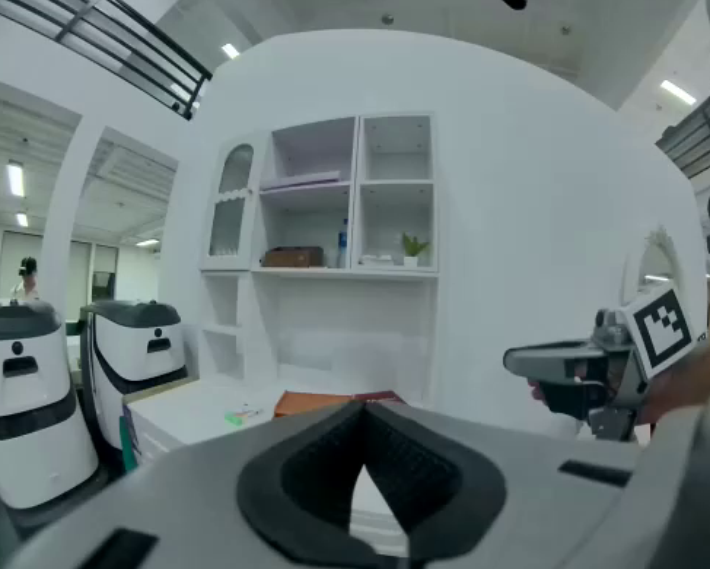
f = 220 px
Prompt: dist the box at (317, 400) to the spot at (451, 228)? Answer in a sentence.
Response: The direct distance between the box at (317, 400) and the spot at (451, 228) works out to 0.896 m.

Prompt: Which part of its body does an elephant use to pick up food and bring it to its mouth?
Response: An elephant uses its trunk to pick up food.

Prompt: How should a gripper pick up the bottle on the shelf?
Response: Grip it gently around the middle and keep it upright so it doesn't get crushed or tip over.

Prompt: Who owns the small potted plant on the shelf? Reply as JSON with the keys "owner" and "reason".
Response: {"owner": null, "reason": "The photo doesn't show who the plant belongs to."}

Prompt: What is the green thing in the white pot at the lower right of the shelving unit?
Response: It is a small plant with green leaves.

Prompt: Pick the farther one: the box at (317, 400) or the spot at (529, 129). Answer in a sentence.
Response: For the box at (317, 400) versus the spot at (529, 129), the deeper object is the spot at (529, 129).

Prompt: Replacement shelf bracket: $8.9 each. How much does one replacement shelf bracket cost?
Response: One replacement shelf bracket costs $8.9.

Prompt: Tell me if the spot at (229, 174) is nearer to the camera than 0.69 m.
Response: no

